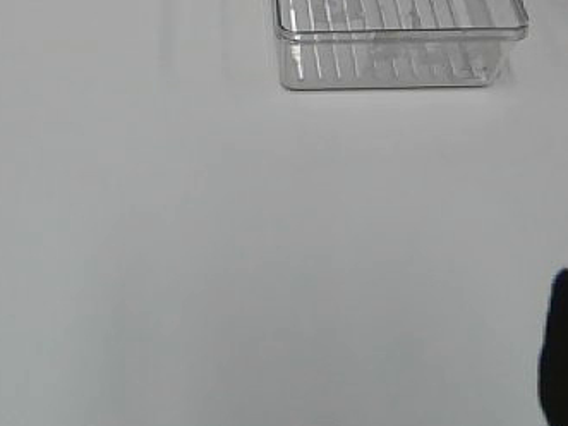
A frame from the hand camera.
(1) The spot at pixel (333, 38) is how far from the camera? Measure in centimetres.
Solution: 44.0 cm.
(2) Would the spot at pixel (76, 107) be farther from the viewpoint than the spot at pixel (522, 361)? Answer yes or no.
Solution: Yes.
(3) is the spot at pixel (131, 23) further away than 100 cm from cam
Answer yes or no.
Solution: No.
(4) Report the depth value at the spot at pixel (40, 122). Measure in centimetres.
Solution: 45.3 cm.
